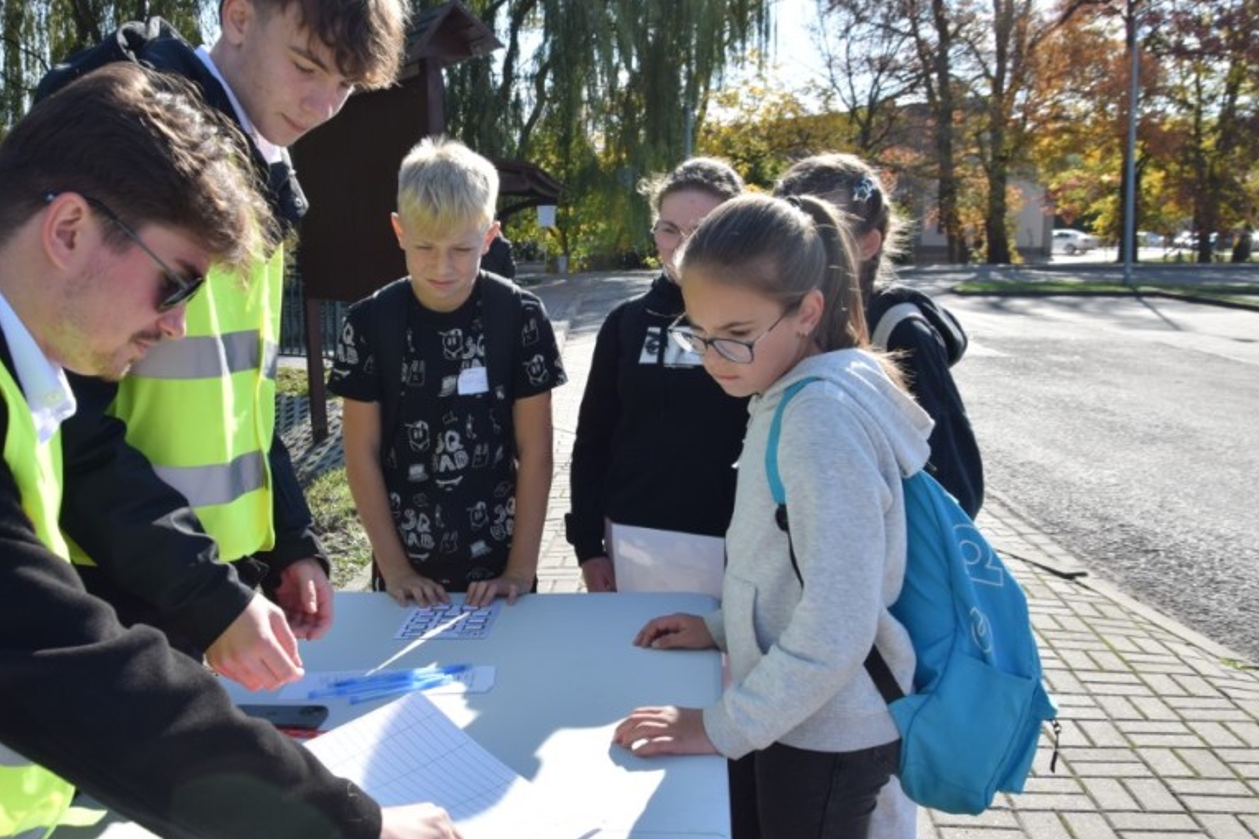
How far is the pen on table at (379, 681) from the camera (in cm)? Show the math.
Edge pixels: (309, 694), (466, 674)
Real size ≈ 26.7 cm
Size in the image = √((466 - 309)² + (694 - 674)²) = 158 px
Focal length ≈ 1040 px
Distance from the camera = focal length · real size / size in the image = 1040 · 26.7 / 158 = 175.7 cm
